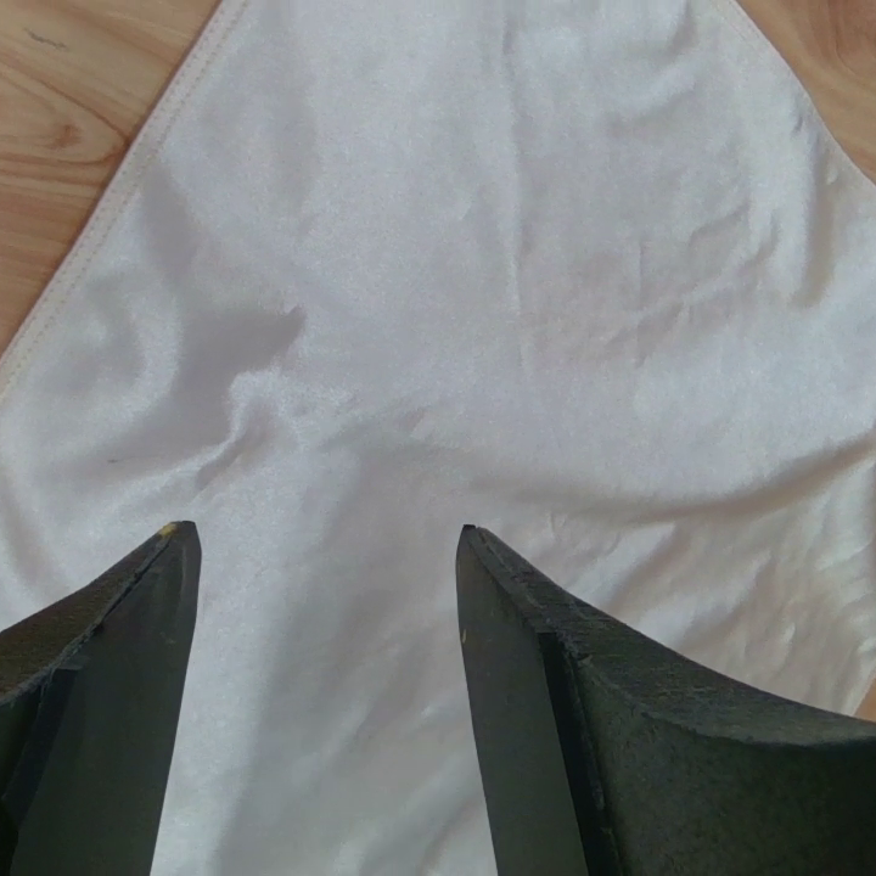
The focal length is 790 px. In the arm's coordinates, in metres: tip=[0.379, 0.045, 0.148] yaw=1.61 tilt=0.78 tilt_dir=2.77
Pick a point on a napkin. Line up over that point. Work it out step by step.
Napkin: pixel (492, 274)
Where the gripper would land: (182, 431)
Error right in the picture ≈ 0.121 m
Error up in the picture ≈ 0.057 m
Picture right, in the arm's axes = (cos(yaw), sin(yaw)) = (cos(1.61), sin(1.61)) = (-0.039, 0.999)
Picture up, in the arm's axes = (-sin(yaw), cos(yaw)) = (-0.999, -0.039)
Move = error right * picture right + error up * picture up = 0.121 * (-0.039, 0.999) + 0.057 * (-0.999, -0.039) = (-0.062, 0.119) m
Goal = tip + move = (0.379, 0.045) + (-0.062, 0.119) = (0.317, 0.164) m
Length of the move = sqrt((-0.062)^2 + 0.119^2) = 0.134 m
Already lined up (within 0.02 m)? 0.134 >= 0.02, so no
